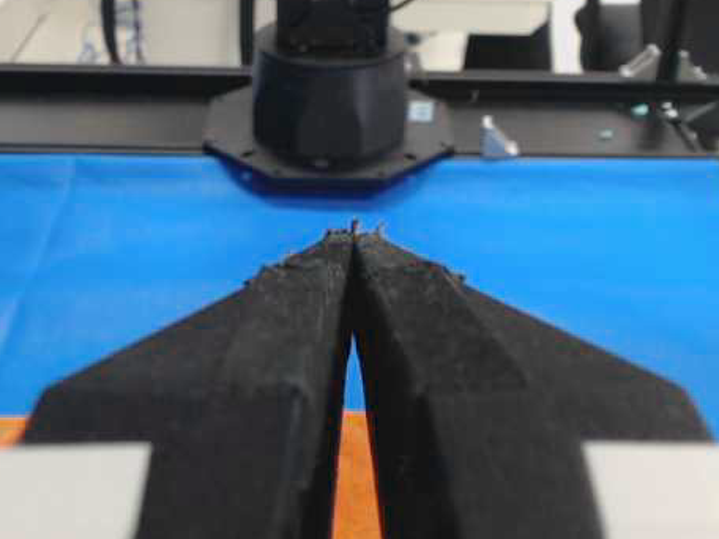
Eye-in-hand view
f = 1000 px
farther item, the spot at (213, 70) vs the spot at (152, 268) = The spot at (213, 70).
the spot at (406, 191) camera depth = 78 cm.
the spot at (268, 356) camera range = 9 cm.
